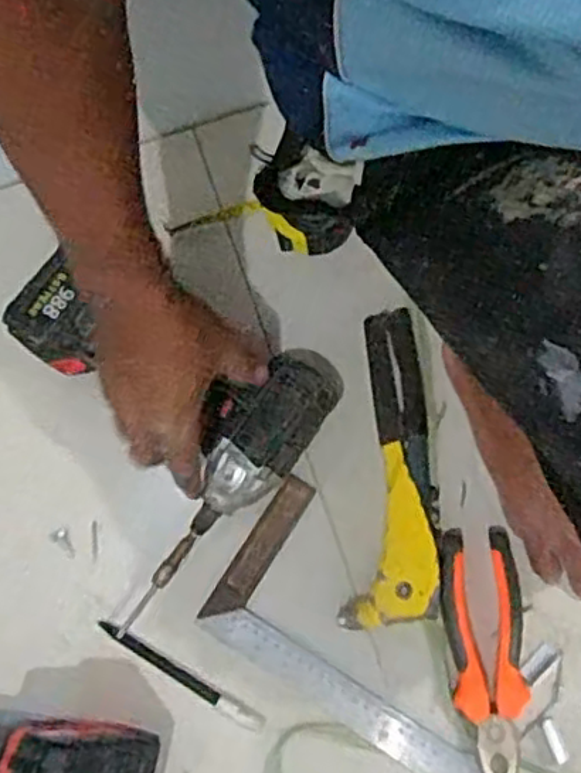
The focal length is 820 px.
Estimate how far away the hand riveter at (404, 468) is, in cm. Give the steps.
Endpoints: (408, 309), (378, 628)
True size ≈ 25.7 cm
Size in pixels = √((408 - 378)² + (628 - 309)²) = 320 px
Depth = focal length × true size / size in pixels = 820 × 25.7 / 320 = 65.9 cm
